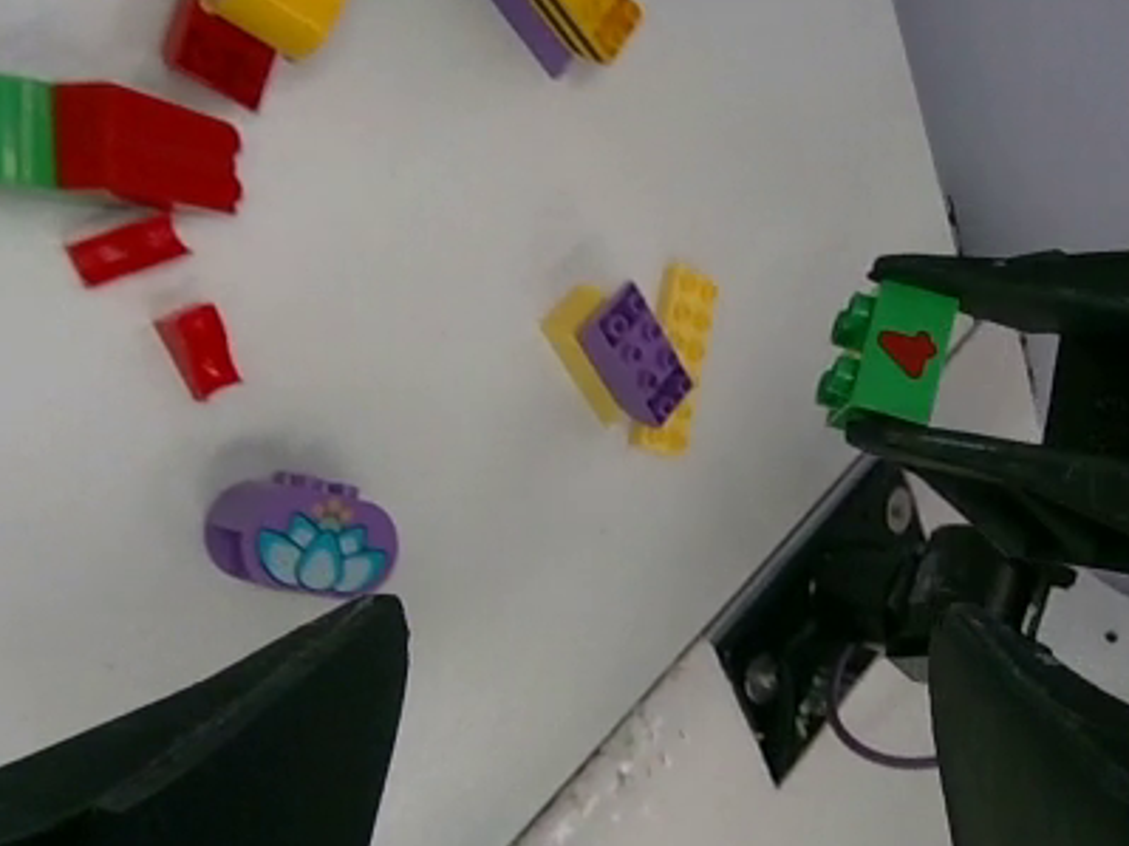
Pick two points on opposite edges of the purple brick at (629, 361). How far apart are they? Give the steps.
Actual size ≈ 3.4 cm
Edges: (603, 378), (666, 340)
Apparent size = √((666 - 603)² + (378 - 340)²) = 74 px
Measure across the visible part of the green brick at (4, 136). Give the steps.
Actual size ≈ 3.0 cm
Edges: (4, 74), (4, 182)
Apparent size = 182 - 74 = 108 px
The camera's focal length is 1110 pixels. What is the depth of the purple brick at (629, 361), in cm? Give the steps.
Depth = focal length · actual size / apparent size = 1110 · 3.4 / 74 = 51.0 cm
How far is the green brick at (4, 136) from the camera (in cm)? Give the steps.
Depth = focal length · actual size / apparent size = 1110 · 3.0 / 108 = 30.8 cm
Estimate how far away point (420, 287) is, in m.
0.457
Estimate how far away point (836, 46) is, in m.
0.653
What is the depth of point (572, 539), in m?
0.534
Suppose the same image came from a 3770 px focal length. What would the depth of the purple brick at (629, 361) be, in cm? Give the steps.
Depth = focal length · actual size / apparent size = 3770 · 3.4 / 74 = 173.2 cm
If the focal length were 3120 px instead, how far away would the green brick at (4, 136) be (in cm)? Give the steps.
Depth = focal length · actual size / apparent size = 3120 · 3.0 / 108 = 86.7 cm
